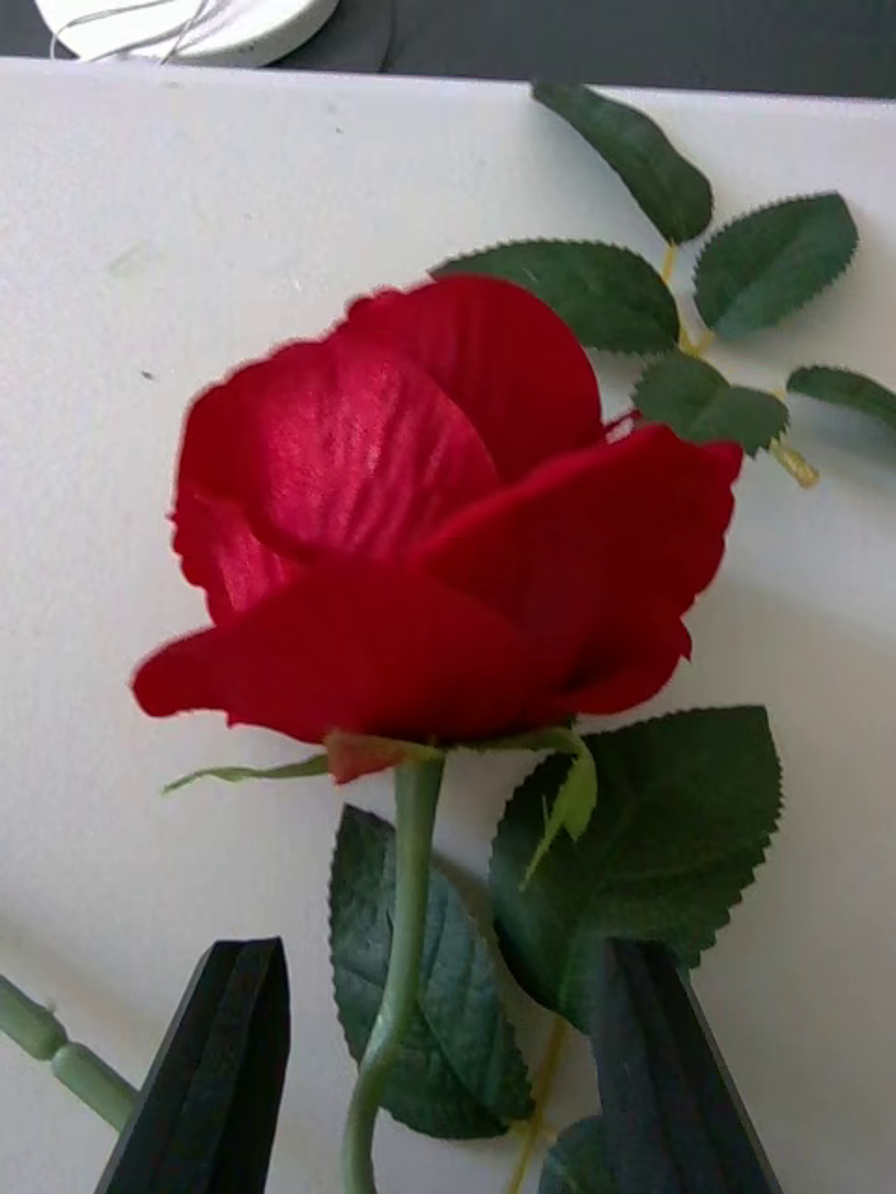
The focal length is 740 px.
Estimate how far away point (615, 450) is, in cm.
8.6
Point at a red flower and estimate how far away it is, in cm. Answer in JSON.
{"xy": [437, 521], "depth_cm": 8.8}
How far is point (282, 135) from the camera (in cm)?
19.6
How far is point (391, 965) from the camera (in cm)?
11.6
